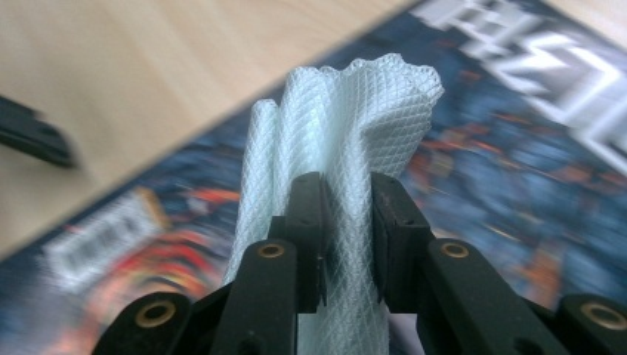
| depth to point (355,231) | 8.1 centimeters. |
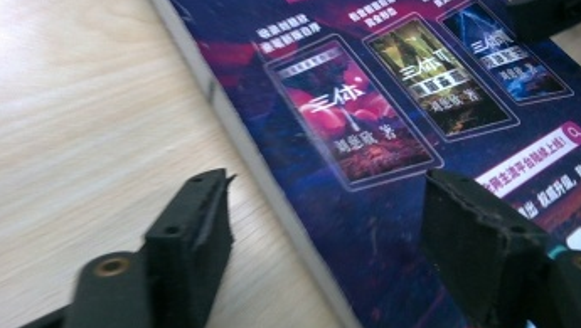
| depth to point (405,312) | 8.9 centimeters. |
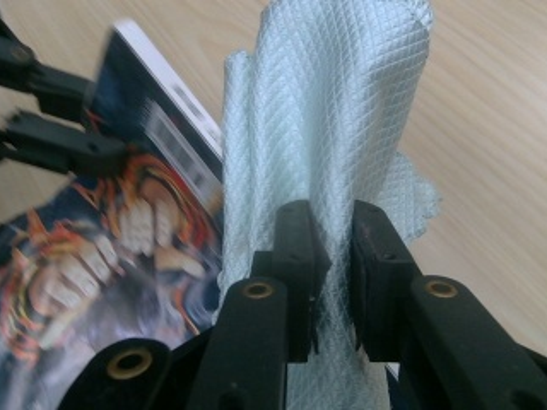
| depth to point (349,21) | 9.3 centimeters. |
